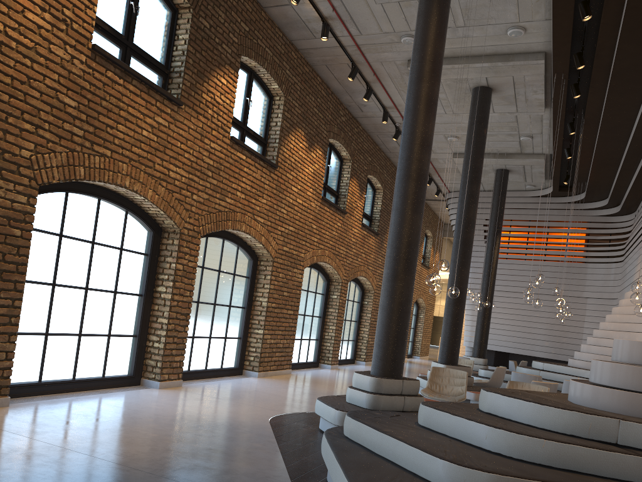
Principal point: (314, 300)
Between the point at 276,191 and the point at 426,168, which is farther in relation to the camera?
the point at 276,191

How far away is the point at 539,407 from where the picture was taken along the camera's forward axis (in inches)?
151

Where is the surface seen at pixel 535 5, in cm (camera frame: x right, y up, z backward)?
(318, 426, -797)

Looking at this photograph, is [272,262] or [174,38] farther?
[272,262]

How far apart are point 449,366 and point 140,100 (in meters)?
6.77

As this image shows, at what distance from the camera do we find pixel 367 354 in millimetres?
16534

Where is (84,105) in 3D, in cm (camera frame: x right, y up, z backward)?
(-249, 211, -597)

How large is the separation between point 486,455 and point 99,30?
612cm

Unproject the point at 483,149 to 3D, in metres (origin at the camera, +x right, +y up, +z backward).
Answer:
(3.19, 2.86, -10.47)

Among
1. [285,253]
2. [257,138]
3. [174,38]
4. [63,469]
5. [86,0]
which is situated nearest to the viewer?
[63,469]

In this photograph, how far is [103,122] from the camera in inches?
245

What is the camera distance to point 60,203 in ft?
20.5

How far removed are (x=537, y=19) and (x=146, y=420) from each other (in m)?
7.91

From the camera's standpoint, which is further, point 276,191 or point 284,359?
point 284,359

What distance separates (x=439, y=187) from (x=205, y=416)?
48.0 ft

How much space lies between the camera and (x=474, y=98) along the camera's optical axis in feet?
34.6

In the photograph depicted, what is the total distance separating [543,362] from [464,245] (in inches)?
160

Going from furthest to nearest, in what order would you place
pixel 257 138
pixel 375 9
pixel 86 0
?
pixel 257 138 → pixel 375 9 → pixel 86 0

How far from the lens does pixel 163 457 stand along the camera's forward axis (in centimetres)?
448

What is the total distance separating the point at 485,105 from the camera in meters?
10.5

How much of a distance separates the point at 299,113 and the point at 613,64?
17.5 feet

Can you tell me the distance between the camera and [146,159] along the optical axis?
22.8 ft

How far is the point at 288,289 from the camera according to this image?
11.0m
